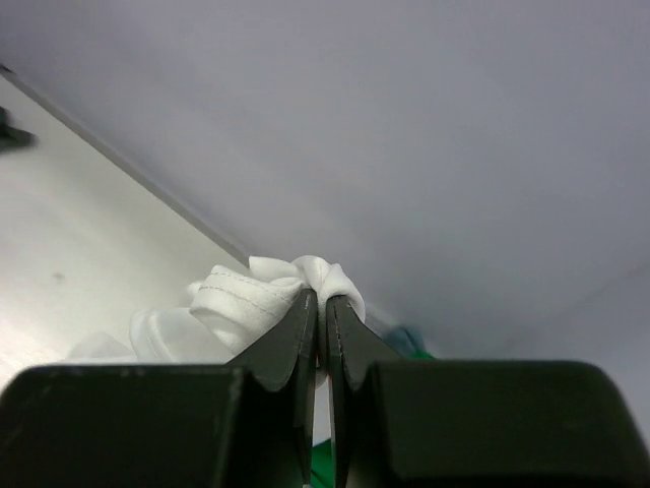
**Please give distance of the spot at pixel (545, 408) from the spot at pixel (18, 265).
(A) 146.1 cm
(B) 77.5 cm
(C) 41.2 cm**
(B)

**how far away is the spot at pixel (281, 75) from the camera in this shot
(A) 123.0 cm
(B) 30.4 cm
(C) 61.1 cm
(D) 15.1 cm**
(C)

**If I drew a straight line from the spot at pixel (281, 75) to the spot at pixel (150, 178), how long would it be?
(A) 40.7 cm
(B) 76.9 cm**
(A)

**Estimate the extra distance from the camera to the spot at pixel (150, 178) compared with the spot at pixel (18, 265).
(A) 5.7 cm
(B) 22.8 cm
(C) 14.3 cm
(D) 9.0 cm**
(B)

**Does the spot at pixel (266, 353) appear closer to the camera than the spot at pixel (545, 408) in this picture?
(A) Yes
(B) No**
(B)

